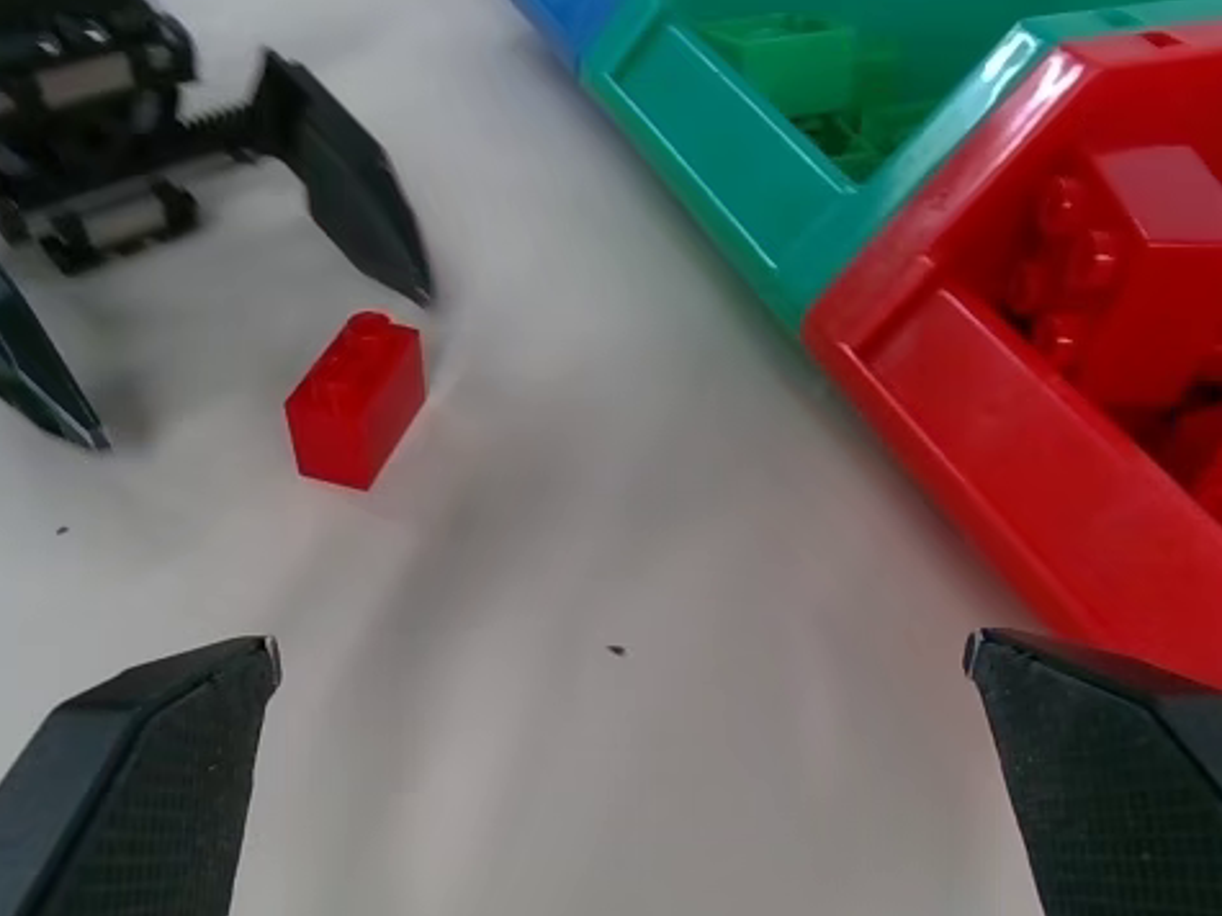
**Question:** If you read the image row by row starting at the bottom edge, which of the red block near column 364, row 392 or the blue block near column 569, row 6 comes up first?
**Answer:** the red block

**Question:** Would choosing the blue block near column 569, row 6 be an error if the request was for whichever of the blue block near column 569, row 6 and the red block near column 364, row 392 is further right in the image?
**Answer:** no

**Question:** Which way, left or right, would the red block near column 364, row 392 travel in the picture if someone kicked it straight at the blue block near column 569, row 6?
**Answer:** right

